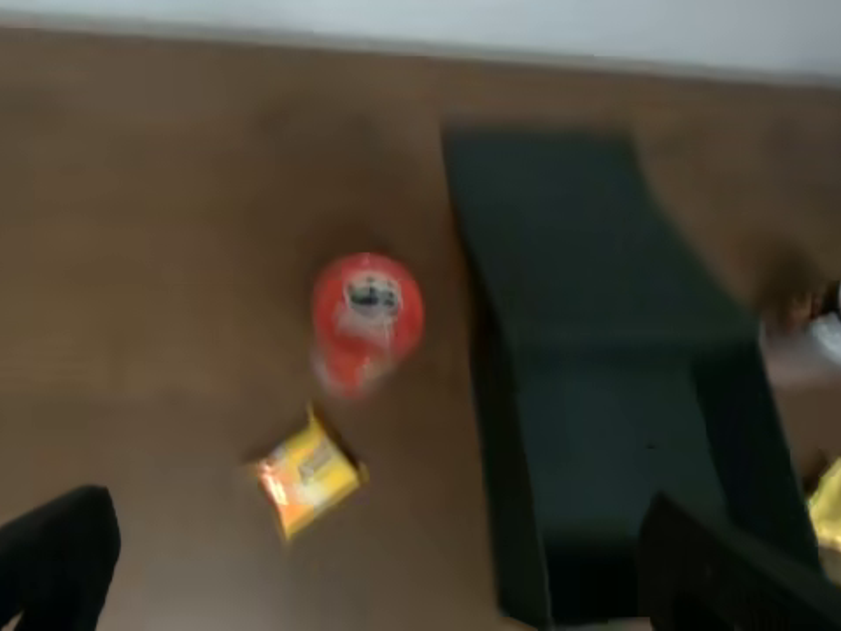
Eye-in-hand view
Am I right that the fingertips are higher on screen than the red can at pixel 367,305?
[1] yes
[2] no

[2] no

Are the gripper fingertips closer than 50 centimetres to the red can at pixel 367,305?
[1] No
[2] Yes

[2] Yes

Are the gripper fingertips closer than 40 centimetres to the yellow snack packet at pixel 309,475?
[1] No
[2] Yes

[2] Yes

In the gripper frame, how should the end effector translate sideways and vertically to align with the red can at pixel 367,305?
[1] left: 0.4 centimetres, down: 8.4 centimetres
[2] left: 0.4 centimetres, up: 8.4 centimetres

[1] left: 0.4 centimetres, down: 8.4 centimetres

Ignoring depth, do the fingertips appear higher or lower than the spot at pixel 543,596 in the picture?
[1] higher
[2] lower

[1] higher

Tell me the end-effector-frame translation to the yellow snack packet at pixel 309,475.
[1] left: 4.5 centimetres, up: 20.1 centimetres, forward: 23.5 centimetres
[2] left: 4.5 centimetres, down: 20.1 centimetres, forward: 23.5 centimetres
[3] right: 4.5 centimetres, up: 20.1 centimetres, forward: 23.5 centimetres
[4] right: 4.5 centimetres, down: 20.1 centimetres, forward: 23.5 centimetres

[2] left: 4.5 centimetres, down: 20.1 centimetres, forward: 23.5 centimetres

